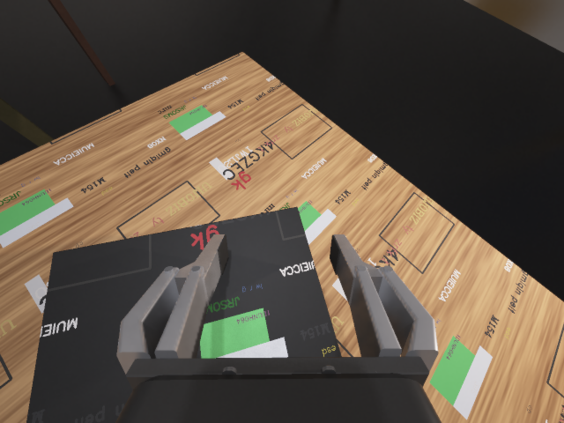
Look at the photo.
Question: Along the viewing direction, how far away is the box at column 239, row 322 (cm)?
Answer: Approximately 15.5 centimeters

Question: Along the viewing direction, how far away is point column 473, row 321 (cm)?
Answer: Approximately 25.4 centimeters

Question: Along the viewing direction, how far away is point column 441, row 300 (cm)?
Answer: Approximately 25.9 centimeters

